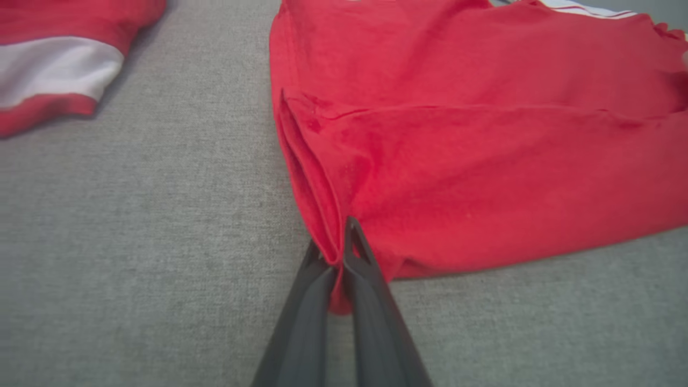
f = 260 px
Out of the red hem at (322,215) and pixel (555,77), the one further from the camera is pixel (555,77).
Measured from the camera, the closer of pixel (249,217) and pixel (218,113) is pixel (249,217).
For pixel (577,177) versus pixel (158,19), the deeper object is pixel (158,19).
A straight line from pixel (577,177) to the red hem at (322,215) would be 135 mm long.
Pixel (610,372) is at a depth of 99 mm.
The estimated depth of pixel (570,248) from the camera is 120 mm.
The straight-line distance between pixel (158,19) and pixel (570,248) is 304 mm.
